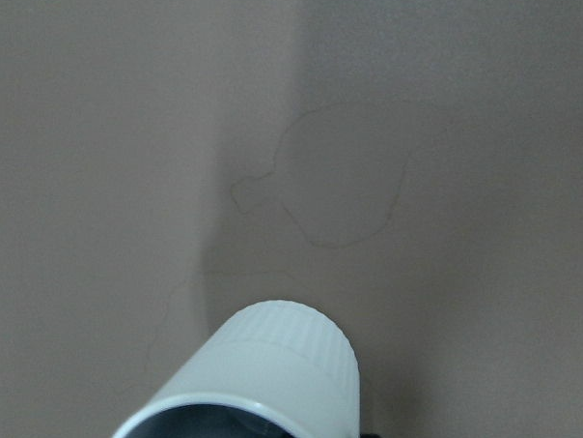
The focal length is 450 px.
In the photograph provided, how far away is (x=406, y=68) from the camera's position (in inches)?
7.81

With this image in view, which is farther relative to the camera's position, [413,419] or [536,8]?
[413,419]

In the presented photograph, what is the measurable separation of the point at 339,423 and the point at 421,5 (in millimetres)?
172

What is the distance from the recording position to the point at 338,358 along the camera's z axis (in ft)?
0.619

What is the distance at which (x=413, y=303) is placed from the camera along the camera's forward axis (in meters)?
0.213

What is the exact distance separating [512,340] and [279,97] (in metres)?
0.157

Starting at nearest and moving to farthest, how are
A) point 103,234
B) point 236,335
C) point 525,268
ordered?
1. point 236,335
2. point 525,268
3. point 103,234

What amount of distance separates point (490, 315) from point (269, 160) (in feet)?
0.416

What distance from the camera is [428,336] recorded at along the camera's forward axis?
0.702 feet

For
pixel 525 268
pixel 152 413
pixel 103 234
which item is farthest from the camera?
pixel 103 234

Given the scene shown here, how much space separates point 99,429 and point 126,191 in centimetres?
13.6

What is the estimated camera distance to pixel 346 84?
0.204 m

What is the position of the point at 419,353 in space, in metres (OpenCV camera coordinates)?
(0.062, 0.065, 0.216)

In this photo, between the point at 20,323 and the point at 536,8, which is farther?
the point at 20,323

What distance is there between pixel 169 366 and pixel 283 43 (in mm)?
174

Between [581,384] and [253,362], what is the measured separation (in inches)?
6.23

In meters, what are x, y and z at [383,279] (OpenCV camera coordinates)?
(0.044, 0.029, 0.214)

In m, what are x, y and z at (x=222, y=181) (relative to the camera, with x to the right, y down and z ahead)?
(-0.034, -0.019, 0.220)

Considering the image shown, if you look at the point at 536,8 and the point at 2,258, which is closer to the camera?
the point at 536,8

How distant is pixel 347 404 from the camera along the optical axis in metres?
0.163

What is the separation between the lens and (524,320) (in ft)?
0.675

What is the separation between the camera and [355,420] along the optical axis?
164mm

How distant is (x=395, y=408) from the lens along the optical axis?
222mm
